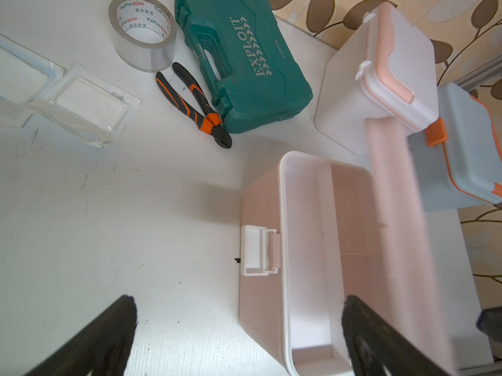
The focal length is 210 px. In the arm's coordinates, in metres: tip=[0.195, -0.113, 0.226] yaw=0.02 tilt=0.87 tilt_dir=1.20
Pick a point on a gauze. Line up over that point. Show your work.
Gauze: pixel (89, 104)
Where the gripper would land: (173, 275)
Gap right in the picture ~ -0.138 m
Gap up in the picture ~ 0.219 m
Picture right, in the arm's axes = (cos(yaw), sin(yaw)) = (cos(0.02), sin(0.02)) = (1.000, 0.020)
Picture up, in the arm's axes = (-sin(yaw), cos(yaw)) = (-0.020, 1.000)
Move = gap right * picture right + gap up * picture up = -0.138 * (1.000, 0.020) + 0.219 * (-0.020, 1.000) = (-0.142, 0.216) m
Target = tip + move = (0.195, -0.113) + (-0.142, 0.216) = (0.053, 0.103) m
Length of the move = sqrt((-0.142)**2 + 0.216**2) = 0.258 m
Lined up already (within 0.02 m)? 0.258 >= 0.02, so no
